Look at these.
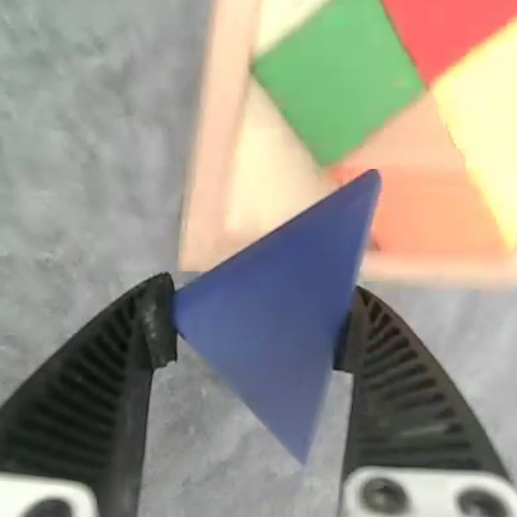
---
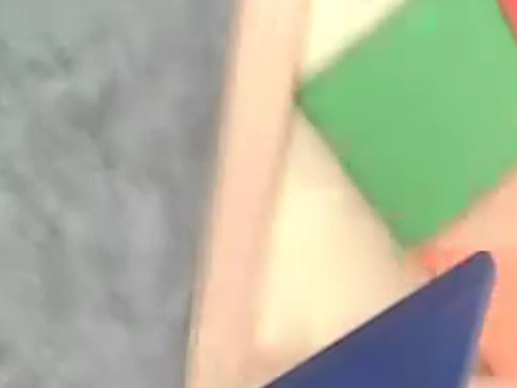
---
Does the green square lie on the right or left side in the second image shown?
right
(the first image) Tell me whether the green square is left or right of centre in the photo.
right
